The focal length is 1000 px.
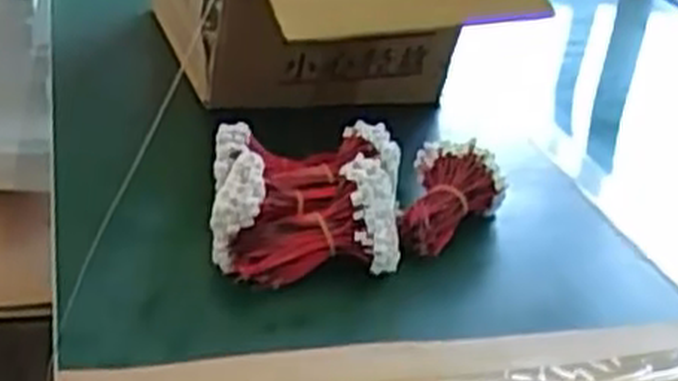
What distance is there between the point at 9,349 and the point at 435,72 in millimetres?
564

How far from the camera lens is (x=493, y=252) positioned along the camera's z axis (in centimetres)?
70.3

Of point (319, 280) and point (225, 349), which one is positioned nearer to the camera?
point (225, 349)

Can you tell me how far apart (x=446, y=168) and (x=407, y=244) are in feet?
0.259

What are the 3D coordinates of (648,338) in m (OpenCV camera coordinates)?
(0.189, 0.090, 0.601)

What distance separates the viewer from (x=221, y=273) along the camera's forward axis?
2.043 ft

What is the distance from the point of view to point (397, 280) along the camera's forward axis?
0.645 meters

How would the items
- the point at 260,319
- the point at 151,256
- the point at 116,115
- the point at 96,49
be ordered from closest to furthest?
the point at 260,319 < the point at 151,256 < the point at 116,115 < the point at 96,49

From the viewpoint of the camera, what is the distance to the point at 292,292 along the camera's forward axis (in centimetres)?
61.3

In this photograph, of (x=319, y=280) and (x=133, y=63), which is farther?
(x=133, y=63)

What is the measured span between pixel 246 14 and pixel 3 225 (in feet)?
1.828

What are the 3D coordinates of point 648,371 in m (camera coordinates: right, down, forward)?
(0.178, 0.104, 0.566)

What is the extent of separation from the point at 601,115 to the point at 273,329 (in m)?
1.283

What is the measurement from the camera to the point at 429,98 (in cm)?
92.5

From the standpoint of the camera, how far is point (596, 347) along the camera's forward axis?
0.584 m

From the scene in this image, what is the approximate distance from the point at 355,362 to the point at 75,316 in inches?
6.35

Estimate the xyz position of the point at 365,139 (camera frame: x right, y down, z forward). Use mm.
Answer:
(18, -35, 682)

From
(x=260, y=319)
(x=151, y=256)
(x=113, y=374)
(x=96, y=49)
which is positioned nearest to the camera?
(x=113, y=374)

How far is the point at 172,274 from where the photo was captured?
0.627 metres

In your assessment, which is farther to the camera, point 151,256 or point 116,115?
point 116,115

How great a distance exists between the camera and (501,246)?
0.712 m

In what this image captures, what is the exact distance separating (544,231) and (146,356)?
328 mm

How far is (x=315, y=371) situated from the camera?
54.5cm
